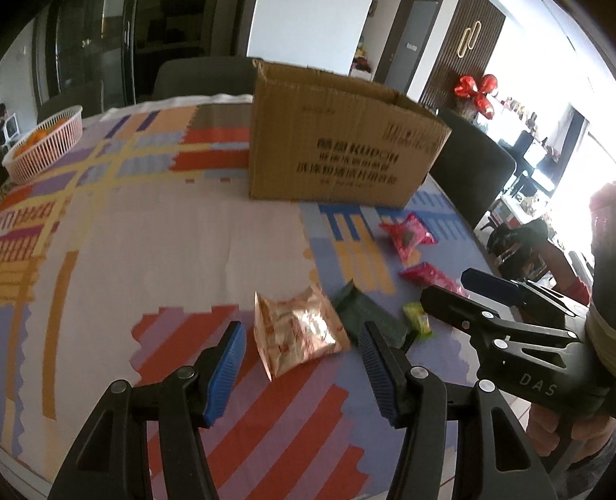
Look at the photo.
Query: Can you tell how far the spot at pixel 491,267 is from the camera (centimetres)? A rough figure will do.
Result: About 32 centimetres
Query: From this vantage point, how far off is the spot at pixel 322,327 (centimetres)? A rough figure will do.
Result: About 18 centimetres
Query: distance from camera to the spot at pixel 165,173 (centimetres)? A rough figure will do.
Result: About 30 centimetres
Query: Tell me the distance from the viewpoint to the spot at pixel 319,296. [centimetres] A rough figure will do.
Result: About 21 centimetres
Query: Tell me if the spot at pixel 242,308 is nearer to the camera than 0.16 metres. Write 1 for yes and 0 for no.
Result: 0
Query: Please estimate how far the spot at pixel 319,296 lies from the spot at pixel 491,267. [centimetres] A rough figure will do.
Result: About 32 centimetres
